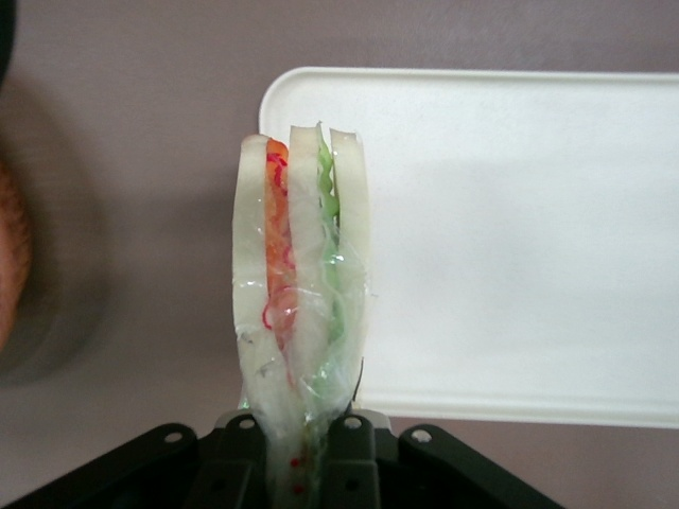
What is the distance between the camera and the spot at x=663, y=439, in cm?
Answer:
About 35.8 cm from the camera.
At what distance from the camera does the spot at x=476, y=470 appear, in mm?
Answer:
The depth is 95 mm.
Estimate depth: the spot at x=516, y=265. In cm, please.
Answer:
Its depth is about 31.4 cm.
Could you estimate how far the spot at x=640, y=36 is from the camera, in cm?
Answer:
About 26.4 cm.
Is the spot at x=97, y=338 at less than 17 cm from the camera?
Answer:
no
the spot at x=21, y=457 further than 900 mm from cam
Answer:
no
